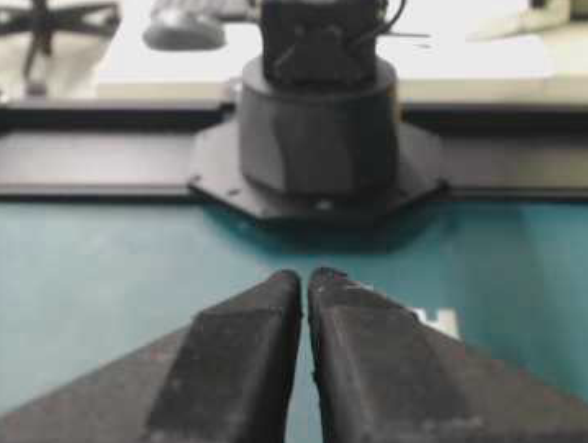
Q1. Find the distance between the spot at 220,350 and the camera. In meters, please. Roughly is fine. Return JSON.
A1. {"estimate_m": 0.09}

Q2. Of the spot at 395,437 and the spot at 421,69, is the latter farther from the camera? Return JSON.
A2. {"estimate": true}

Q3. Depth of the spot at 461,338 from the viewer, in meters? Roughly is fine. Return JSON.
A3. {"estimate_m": 0.65}

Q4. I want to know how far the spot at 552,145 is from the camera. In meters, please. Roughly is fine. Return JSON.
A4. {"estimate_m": 0.92}

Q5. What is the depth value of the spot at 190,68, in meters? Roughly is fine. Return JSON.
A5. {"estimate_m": 1.14}

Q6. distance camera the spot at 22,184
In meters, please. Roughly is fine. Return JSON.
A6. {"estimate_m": 0.86}

